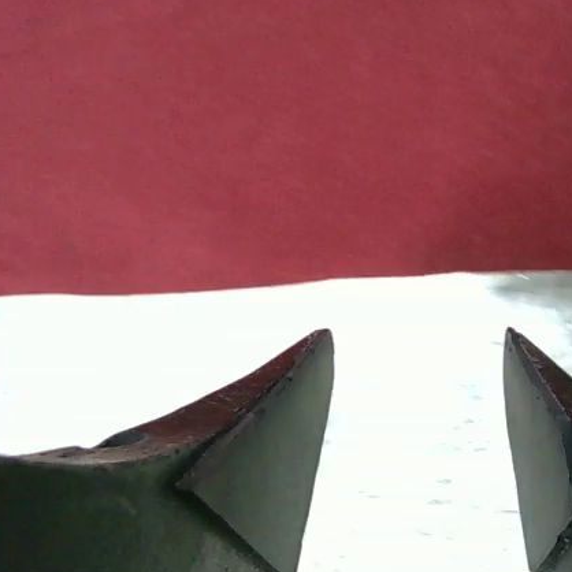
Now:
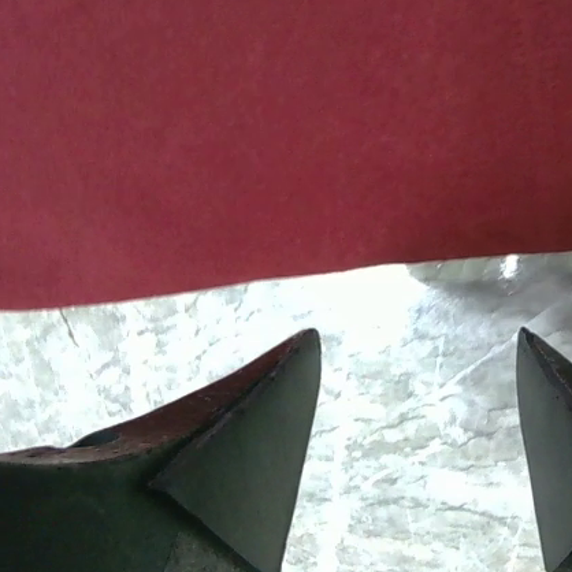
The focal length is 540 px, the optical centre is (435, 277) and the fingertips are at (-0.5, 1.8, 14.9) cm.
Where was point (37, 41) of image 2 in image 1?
[144, 40]
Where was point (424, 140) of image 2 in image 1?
[522, 156]
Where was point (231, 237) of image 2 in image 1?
[319, 236]
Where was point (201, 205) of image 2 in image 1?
[292, 204]
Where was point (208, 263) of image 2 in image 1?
[292, 260]
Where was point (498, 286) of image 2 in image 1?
out of view
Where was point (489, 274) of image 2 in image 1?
out of view
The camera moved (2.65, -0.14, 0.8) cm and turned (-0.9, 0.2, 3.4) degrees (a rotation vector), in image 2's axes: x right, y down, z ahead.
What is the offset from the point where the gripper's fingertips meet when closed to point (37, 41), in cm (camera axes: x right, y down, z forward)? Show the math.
Same point in image 1: (144, 40)
Lens distortion: small
Without the rotation = (144, 40) rotated by (0.9, -0.2, -3.4) degrees = (126, 47)
Shift in x = 126 − 37 = 89 px
Pixels from centre = 126 − 435 = -309 px
Depth = (focal length × move right − pixels from centre × move ahead) / shift = (540 × 2.65 − (-309) × 0.8) / 89 = (1431 − (-247.2)) / 89 = 1678.2 / 89 = 18.9 cm
Right of the camera ≈ -14.1 cm
Down from the camera ≈ -8.4 cm
Offset = (right, down, depth) − fingertips = (-14.1, -8.4, 18.9) − (-0.5, 1.8, 14.9) = (-13.6, -10.2, 4.0) cm
Between the fingers? no
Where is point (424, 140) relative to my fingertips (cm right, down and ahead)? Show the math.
Same point in image 1: (522, 156)
Lens distortion: small
Without the rotation = (522, 156) rotated by (0.9, -0.2, -3.4) degrees = (513, 142)
Shift in x = 513 − 424 = 89 px
Pixels from centre = 513 − 435 = 78 px
Depth = (focal length × move right − pixels from centre × move ahead) / shift = (540 × 2.65 − 78 × 0.8) / 89 = (1431 − 62.4) / 89 = 1368.6 / 89 = 15.4 cm
Right of the camera = (x − centre x) × depth / focal length = (424 − 435) × 15.4 / 540 = -0.3 cm
Down from the camera = (y − centre y) × depth / focal length = (140 − 277) × 15.4 / 540 = -3.9 cm
Offset = (right, down, depth) − fingertips = (-0.3, -3.9, 15.4) − (-0.5, 1.8, 14.9) = (0.2, -5.7, 0.5) cm
Between the fingers? no
